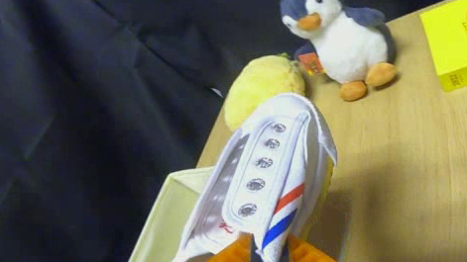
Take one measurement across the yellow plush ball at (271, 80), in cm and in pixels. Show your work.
True span ≈ 16.2 cm
Edge pixels: (223, 106), (298, 67)
Apparent span = sqrt((298 - 223)^2 + (106 - 67)^2) = 85 px
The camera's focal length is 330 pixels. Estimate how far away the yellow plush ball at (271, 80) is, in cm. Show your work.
Depth = focal length * true span / apparent span = 330 * 16.2 / 85 = 62.9 cm
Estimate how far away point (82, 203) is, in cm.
86.1
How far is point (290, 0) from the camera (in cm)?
49.6
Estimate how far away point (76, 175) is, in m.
0.876
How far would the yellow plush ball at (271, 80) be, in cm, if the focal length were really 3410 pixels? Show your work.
Depth = focal length * true span / apparent span = 3410 * 16.2 / 85 = 649.9 cm
